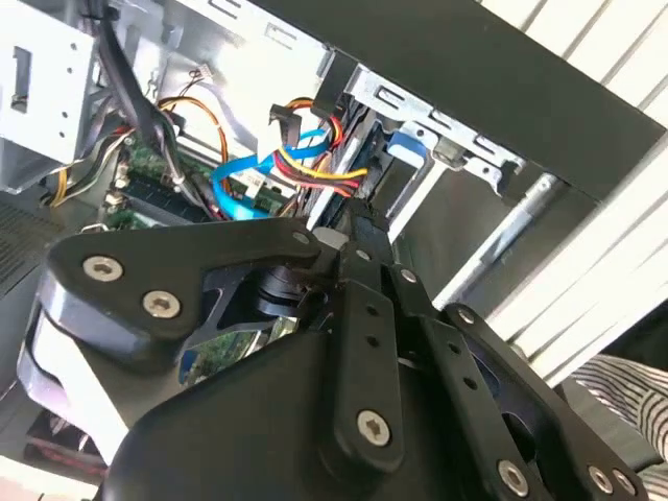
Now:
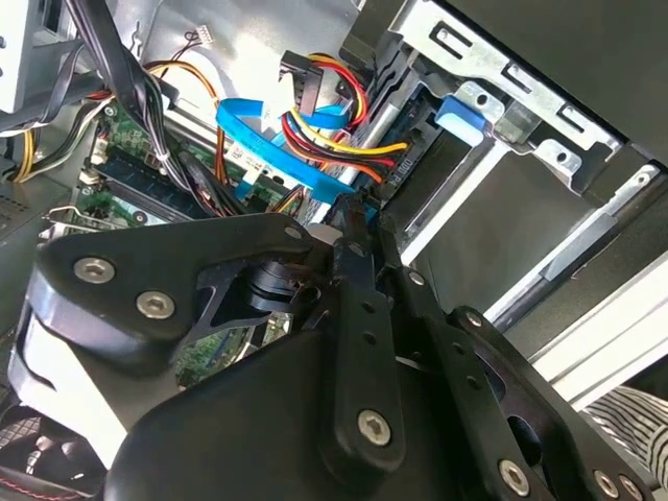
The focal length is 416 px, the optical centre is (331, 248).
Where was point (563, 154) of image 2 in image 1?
[486, 168]
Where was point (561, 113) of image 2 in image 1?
[476, 141]
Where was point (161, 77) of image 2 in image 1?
[171, 110]
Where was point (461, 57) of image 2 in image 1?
[398, 108]
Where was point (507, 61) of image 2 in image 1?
[431, 108]
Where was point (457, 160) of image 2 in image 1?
[408, 177]
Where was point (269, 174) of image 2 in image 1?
[268, 186]
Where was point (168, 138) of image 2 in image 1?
[182, 163]
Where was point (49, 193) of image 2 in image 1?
[80, 213]
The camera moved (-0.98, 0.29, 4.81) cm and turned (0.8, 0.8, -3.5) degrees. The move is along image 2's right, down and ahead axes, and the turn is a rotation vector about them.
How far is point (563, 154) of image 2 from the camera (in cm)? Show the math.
Same point in image 1: (486, 168)
Lens distortion: small
With the camera's turn undone = (486, 168) rotated by (-0.8, -0.8, 3.5) degrees = (483, 184)
Disparity in x = 483 - 563 = -80 px
Pixels from centre = 483 - 331 = 152 px
Depth = (focal length * move right - pixels from centre * move ahead) / disparity = (416 * (-0.98) - 152 * 4.81) / (-80) = (-407.68 - 731.12) / (-80) = -1138.8 / (-80) = 14.2 cm
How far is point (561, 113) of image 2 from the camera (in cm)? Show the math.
Same point in image 1: (476, 141)
Lens distortion: small
With the camera's turn undone = (476, 141) rotated by (-0.8, -0.8, 3.5) degrees = (475, 156)
Disparity in x = 475 - 561 = -86 px
Pixels from centre = 475 - 331 = 144 px
Depth = (focal length * move right - pixels from centre * move ahead) / disparity = (416 * (-0.98) - 144 * 4.81) / (-86) = (-407.68 - 692.64) / (-86) = -1100.32 / (-86) = 12.8 cm
